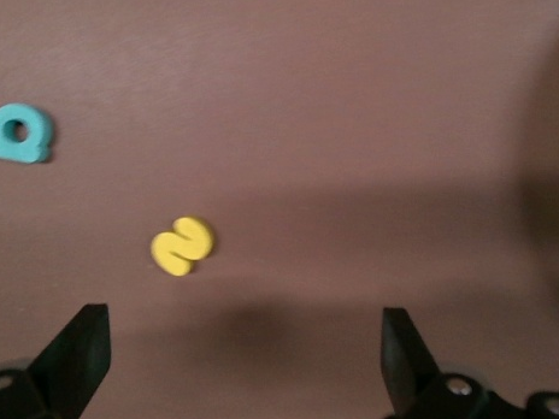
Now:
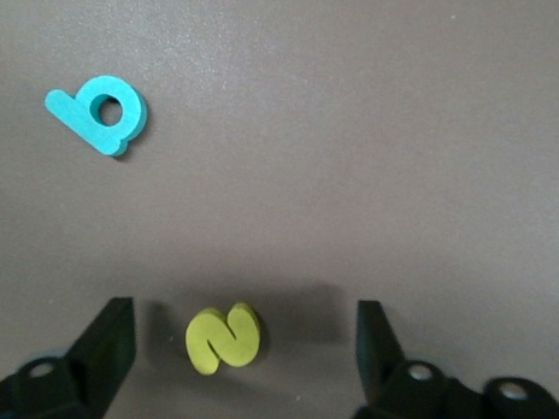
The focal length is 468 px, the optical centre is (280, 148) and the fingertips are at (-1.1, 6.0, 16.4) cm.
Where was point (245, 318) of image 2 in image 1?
[191, 224]
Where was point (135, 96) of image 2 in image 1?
[33, 110]
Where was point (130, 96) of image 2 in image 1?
[29, 112]
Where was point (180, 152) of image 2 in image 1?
[86, 134]
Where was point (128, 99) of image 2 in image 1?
[28, 114]
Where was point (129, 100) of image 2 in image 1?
[30, 115]
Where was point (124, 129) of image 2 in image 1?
[36, 137]
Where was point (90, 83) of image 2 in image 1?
out of view
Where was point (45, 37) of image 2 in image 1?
out of view
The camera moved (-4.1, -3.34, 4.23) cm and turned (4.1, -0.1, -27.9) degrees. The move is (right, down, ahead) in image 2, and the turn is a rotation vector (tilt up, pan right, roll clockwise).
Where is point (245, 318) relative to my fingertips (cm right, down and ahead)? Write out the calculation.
In image 1: (191, 224)
Lens distortion: small
With the camera's turn undone = (191, 224) rotated by (-4.1, 0.1, 27.9) degrees = (157, 206)
Disparity in y = 206 − 318 = -112 px
Pixels from centre = 206 − 148 = 58 px
Depth = (focal length × move down − pixels from centre × move ahead) ÷ disparity = (468 × (-3.34) − 58 × 4.23) ÷ (-112) = (-1563.12 − 245.34) ÷ (-112) = -1808.46 ÷ (-112) = 16.1 cm
Right of the camera = (x − centre x) × depth ÷ focal length = (245 − 280) × 16.1 ÷ 468 = -1.2 cm
Down from the camera = (y − centre y) × depth ÷ focal length = (318 − 148) × 16.1 ÷ 468 = 5.8 cm
Offset = (right, down, depth) − fingertips = (-1.2, 5.8, 16.1) − (-1.1, 6.0, 16.4) = (-0.1, -0.2, -0.3) cm
Between the fingers? yes
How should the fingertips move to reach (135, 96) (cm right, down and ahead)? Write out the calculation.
In image 1: (33, 110)
Lens distortion: small
With the camera's turn undone = (33, 110) rotated by (-4.1, 0.1, 27.9) degrees = (75, 33)
Disparity in y = 33 − 96 = -63 px
Pixels from centre = 33 − 148 = -115 px
Depth = (focal length × move down − pixels from centre × move ahead) ÷ disparity = (468 × (-3.34) − (-115) × 4.23) ÷ (-63) = (-1563.12 − (-486.45)) ÷ (-63) = -1076.67 ÷ (-63) = 17.1 cm
Right of the camera = (x − centre x) × depth ÷ focal length = (135 − 280) × 17.1 ÷ 468 = -5.3 cm
Down from the camera = (y − centre y) × depth ÷ focal length = (96 − 148) × 17.1 ÷ 468 = -1.9 cm
Offset = (right, down, depth) − fingertips = (-5.3, -1.9, 17.1) − (-1.1, 6.0, 16.4) = (-4.2, -7.9, 0.7) cm
Between the fingers? no
